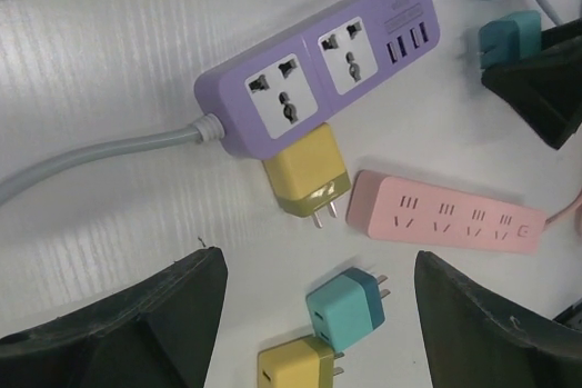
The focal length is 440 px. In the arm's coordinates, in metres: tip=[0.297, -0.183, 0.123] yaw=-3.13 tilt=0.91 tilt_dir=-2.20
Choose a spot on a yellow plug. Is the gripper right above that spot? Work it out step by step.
Yellow plug: at (308, 173)
Spot straight below the gripper: (199, 202)
Error right in the image ≈ 0.055 m
Error up in the image ≈ 0.015 m
Image right, in the arm's axes = (cos(yaw), sin(yaw)) = (cos(-3.13), sin(-3.13)) = (-1.000, -0.012)
Image up, in the arm's axes = (-sin(yaw), cos(yaw)) = (0.012, -1.000)
Move = error right * image right + error up * image up = 0.055 * (-1.000, -0.012) + 0.015 * (0.012, -1.000) = (-0.055, -0.016) m
New position = tip + move = (0.297, -0.183) + (-0.055, -0.016) = (0.242, -0.199) m
Distance to move = sqrt((-0.055)^2 + (-0.016)^2) = 0.057 m
Lined up (within 0.02 m)? 0.057 >= 0.02, so no
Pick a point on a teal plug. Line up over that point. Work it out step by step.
Teal plug: at (344, 307)
Spot straight below the gripper: (199, 202)
Error right in the image ≈ 0.085 m
Error up in the image ≈ -0.076 m
Image right, in the arm's axes = (cos(yaw), sin(yaw)) = (cos(-3.13), sin(-3.13)) = (-1.000, -0.012)
Image up, in the arm's axes = (-sin(yaw), cos(yaw)) = (0.012, -1.000)
Move = error right * image right + error up * image up = 0.085 * (-1.000, -0.012) + (-0.076) * (0.012, -1.000) = (-0.086, 0.075) m
New position = tip + move = (0.297, -0.183) + (-0.086, 0.075) = (0.211, -0.108) m
Distance to move = sqrt((-0.086)^2 + 0.075^2) = 0.114 m
Already lined up (within 0.02 m)? 0.114 >= 0.02, so no
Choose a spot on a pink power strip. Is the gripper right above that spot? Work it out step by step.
Pink power strip: at (394, 209)
Spot straight below the gripper: (199, 202)
Error right in the image ≈ 0.123 m
Error up in the image ≈ -0.013 m
Image right, in the arm's axes = (cos(yaw), sin(yaw)) = (cos(-3.13), sin(-3.13)) = (-1.000, -0.012)
Image up, in the arm's axes = (-sin(yaw), cos(yaw)) = (0.012, -1.000)
Move = error right * image right + error up * image up = 0.123 * (-1.000, -0.012) + (-0.013) * (0.012, -1.000) = (-0.123, 0.012) m
New position = tip + move = (0.297, -0.183) + (-0.123, 0.012) = (0.174, -0.171) m
Distance to move = sqrt((-0.123)^2 + 0.012^2) = 0.124 m
Lined up (within 0.02 m)? 0.124 >= 0.02, so no
